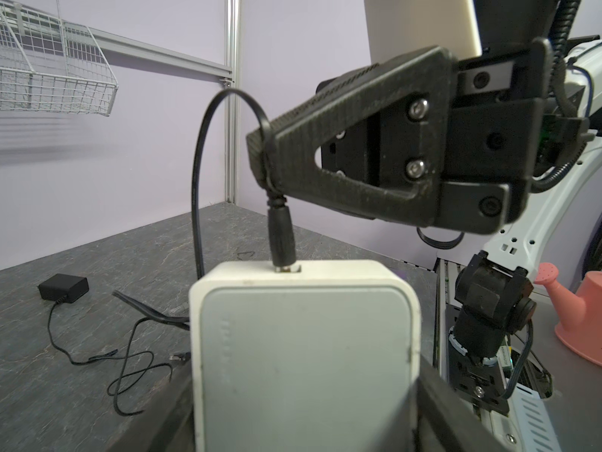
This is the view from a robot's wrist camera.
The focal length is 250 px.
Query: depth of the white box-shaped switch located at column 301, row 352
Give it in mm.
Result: Maybe 76mm.
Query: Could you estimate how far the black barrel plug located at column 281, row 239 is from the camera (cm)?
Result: 8cm.
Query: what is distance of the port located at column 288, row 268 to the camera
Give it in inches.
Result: Somewhere near 3in.
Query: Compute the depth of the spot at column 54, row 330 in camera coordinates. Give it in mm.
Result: It's roughly 356mm from the lens.
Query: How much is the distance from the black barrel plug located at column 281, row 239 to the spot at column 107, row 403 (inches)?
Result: Roughly 13in.
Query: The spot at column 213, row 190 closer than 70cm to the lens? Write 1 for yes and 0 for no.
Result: 0
